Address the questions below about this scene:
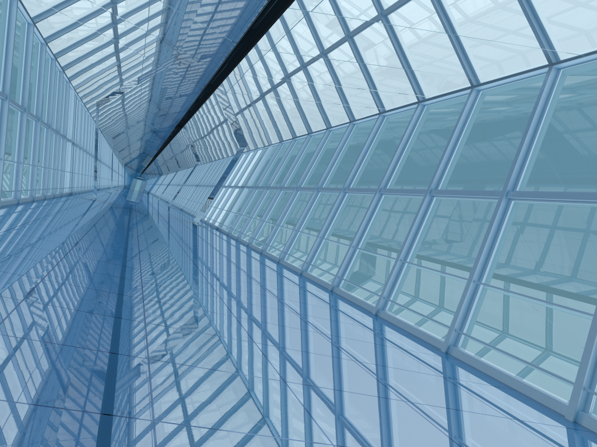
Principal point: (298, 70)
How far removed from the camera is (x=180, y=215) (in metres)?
29.3

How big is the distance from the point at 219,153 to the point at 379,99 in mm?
22687

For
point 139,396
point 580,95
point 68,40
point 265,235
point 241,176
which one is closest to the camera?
point 139,396

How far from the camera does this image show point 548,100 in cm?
777

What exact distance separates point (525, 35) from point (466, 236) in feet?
126

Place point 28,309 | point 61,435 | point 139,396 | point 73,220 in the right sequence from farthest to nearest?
1. point 73,220
2. point 28,309
3. point 139,396
4. point 61,435

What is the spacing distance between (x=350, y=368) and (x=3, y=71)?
9790 millimetres

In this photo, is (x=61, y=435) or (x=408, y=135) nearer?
(x=61, y=435)

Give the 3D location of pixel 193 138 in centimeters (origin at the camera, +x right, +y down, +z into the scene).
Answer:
(-492, 324, 2320)

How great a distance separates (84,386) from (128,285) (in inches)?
124

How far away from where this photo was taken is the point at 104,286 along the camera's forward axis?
17.5 ft

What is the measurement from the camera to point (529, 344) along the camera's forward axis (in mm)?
41863

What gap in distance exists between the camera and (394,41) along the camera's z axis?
7.17m

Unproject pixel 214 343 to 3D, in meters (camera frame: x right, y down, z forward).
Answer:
(-0.71, 2.32, 4.17)

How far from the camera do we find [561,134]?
48.4 metres

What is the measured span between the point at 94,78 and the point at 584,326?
47821 mm

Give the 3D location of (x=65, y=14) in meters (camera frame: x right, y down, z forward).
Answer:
(-5.14, -1.22, 10.90)

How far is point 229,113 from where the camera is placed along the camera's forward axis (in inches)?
583

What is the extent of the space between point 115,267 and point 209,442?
4730 millimetres

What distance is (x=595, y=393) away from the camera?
178 inches

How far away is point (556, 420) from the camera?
4428mm

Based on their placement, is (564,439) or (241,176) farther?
(241,176)
